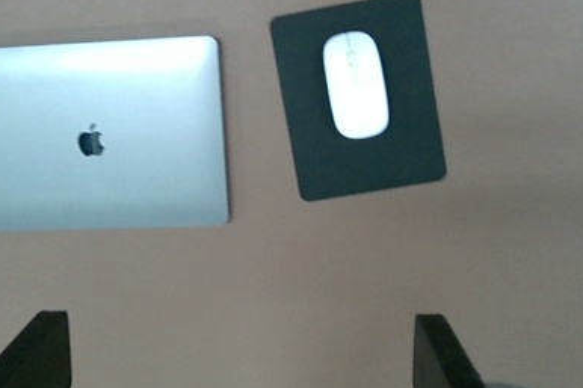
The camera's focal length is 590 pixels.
**To push the white mouse at pixel x=352, y=59 toward the laptop at pixel x=86, y=135, should I put my hand on the right or left side of the white mouse at pixel x=352, y=59, as seen from the camera?**
right

**Set down on a tray, which would leave less free space on it, the laptop at pixel x=86, y=135 or the white mouse at pixel x=352, y=59?**
the laptop

**Sorting by position in the frame with the highest in the image listed first, which of the white mouse at pixel x=352, y=59 or the laptop at pixel x=86, y=135 comes first?**
the white mouse

**Sliding the laptop at pixel x=86, y=135 straight sideways in the image until it meets the white mouse at pixel x=352, y=59, which direction would it travel: right or left?**
right

**Which would hide a smaller part of the camera image when carried close to the lens, the white mouse at pixel x=352, y=59 or the laptop at pixel x=86, y=135?**
the white mouse

